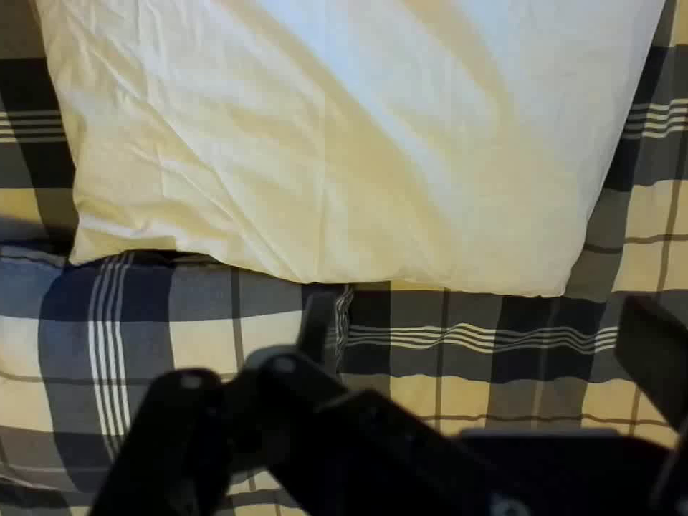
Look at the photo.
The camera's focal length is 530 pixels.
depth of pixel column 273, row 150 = 55 centimeters
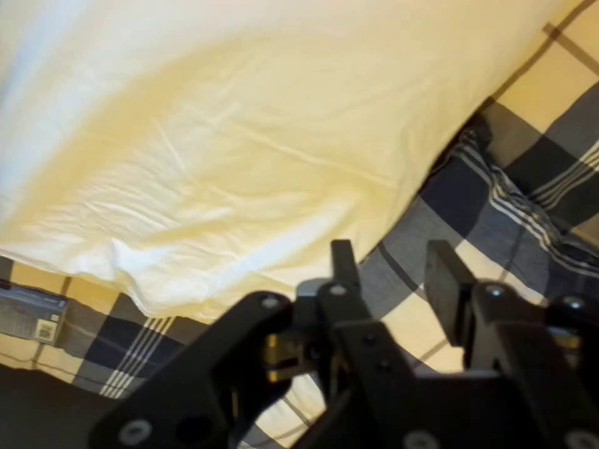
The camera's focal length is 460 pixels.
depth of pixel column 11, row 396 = 178 centimeters
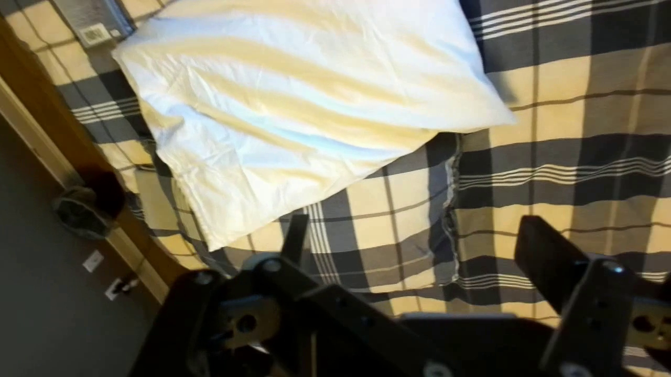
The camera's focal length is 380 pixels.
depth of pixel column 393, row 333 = 8 centimeters
